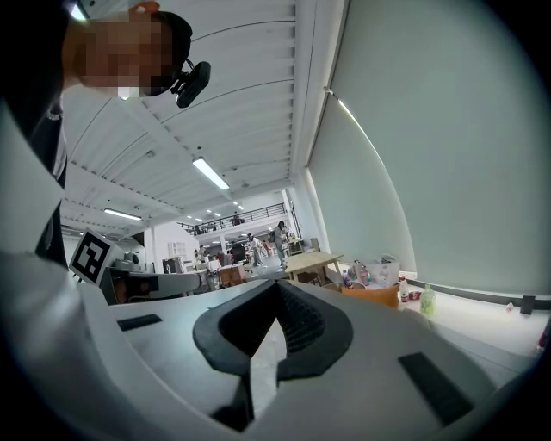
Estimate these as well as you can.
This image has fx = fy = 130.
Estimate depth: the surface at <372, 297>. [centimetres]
The depth is 64.5cm.

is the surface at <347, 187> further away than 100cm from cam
Yes.

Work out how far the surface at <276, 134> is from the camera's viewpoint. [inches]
Looks like 81.3in.

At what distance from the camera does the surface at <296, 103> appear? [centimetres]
About 142.8cm.

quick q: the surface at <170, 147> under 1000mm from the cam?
No.

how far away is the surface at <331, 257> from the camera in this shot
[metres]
About 1.658m from the camera.

